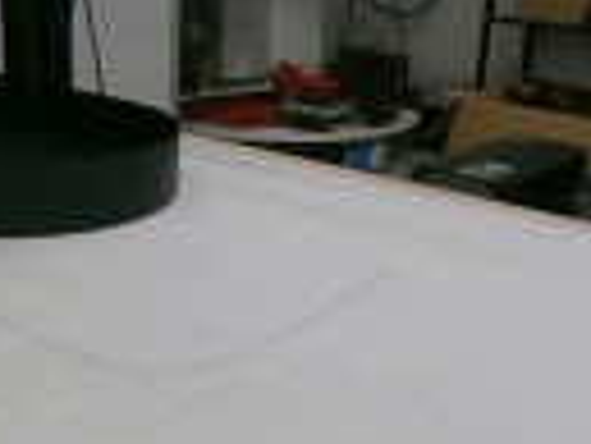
Okay, how far behind the spot at pixel (89, 363) does the spot at pixel (432, 107) sit? Use m.
approximately 3.02 metres
Give the depth of the spot at pixel (359, 84) relative to the camera. Use m.
approximately 3.28 metres
Please tell me the depth of the spot at pixel (281, 130) as seen from the camera. Use m.
approximately 2.98 metres
The spot at pixel (533, 194) is less than 4 metres from camera, true?
yes
Seen from the camera, which is farther off, the spot at pixel (116, 299) or the spot at pixel (332, 203)?
the spot at pixel (332, 203)
How long would a straight line from the spot at pixel (116, 299) to the spot at pixel (432, 107) be? Use m.
approximately 3.04 metres
Between the spot at pixel (332, 203) and the spot at pixel (359, 84), how far is it? Use m.
approximately 2.84 metres
